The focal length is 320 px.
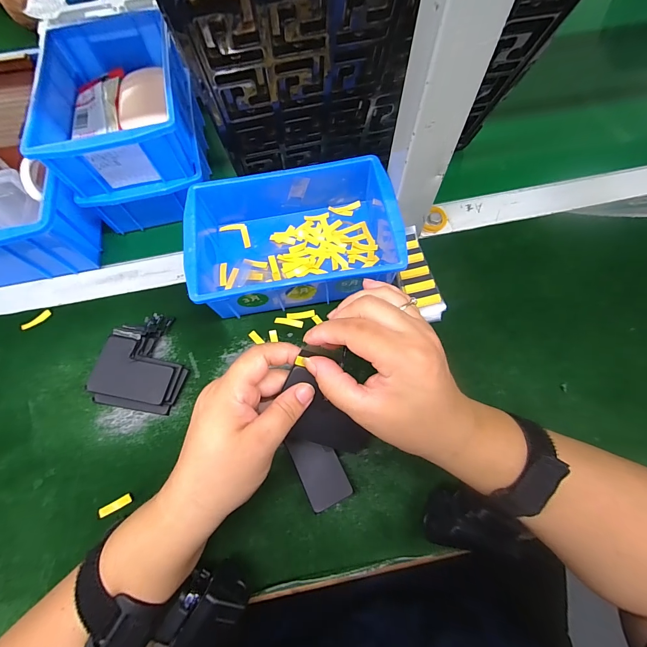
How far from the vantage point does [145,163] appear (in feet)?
1.008

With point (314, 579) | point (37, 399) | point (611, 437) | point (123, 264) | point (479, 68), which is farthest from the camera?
point (123, 264)

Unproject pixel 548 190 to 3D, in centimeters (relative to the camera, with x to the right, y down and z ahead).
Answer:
(27.0, -16.0, 38.5)

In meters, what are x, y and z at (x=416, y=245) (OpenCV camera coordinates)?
(0.100, -0.083, 0.343)

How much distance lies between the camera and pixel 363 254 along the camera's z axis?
0.349 m

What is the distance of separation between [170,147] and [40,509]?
1.121 ft

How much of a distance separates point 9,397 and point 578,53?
1.440 metres

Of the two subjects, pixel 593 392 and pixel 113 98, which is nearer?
pixel 593 392

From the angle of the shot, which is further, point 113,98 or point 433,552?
point 113,98

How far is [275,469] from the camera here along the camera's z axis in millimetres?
281

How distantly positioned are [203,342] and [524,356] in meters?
0.319

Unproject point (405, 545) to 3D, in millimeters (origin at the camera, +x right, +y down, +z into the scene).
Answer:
(65, 177, 257)

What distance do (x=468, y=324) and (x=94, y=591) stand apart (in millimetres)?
349

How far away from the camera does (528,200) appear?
1.242 ft

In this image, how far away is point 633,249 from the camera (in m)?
0.344

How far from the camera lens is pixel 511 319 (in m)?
0.327

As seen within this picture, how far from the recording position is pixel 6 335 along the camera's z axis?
1.118ft

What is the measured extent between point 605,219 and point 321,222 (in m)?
0.320

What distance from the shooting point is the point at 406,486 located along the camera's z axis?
273 millimetres

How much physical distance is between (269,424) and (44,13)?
675mm

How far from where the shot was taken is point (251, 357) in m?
0.208

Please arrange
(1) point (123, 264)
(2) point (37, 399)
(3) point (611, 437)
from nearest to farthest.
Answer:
1. (3) point (611, 437)
2. (2) point (37, 399)
3. (1) point (123, 264)
